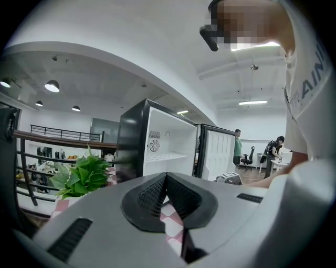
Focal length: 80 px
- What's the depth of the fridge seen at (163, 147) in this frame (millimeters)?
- Roughly 583 millimeters.
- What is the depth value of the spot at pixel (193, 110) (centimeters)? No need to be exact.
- Roughly 238 centimeters.
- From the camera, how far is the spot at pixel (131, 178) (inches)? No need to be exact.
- Roughly 10 inches.
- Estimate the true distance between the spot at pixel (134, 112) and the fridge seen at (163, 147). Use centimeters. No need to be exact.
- Roughly 36 centimeters.
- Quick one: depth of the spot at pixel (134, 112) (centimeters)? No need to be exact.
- Roughly 29 centimeters.
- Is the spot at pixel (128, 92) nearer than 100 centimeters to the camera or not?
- No.
